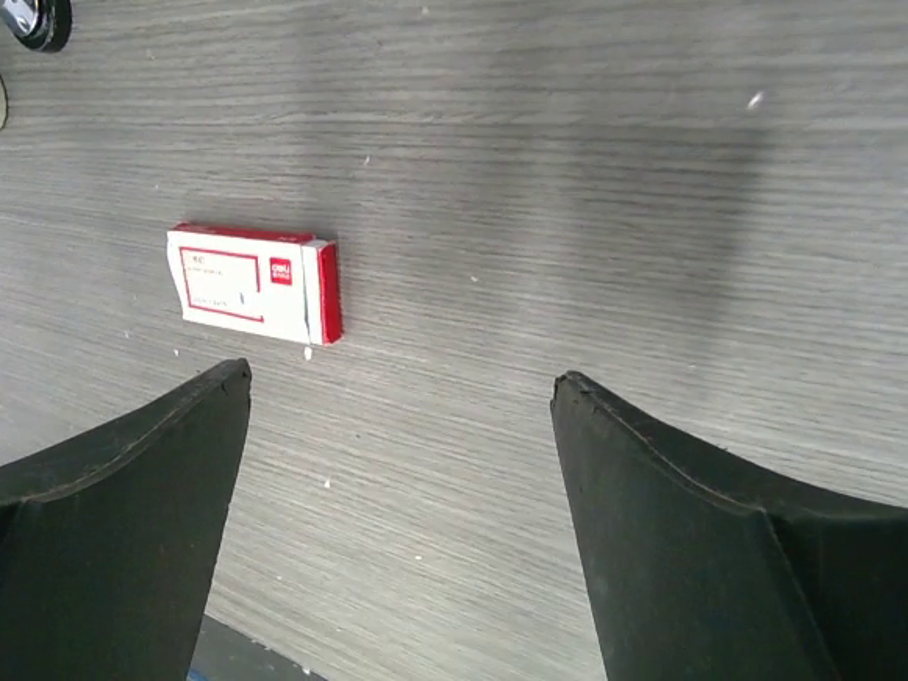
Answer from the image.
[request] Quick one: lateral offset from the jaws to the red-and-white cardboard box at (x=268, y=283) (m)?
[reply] Something like 0.051 m left.
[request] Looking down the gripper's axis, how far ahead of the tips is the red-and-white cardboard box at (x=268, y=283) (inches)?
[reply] About 2.8 in, forward only.
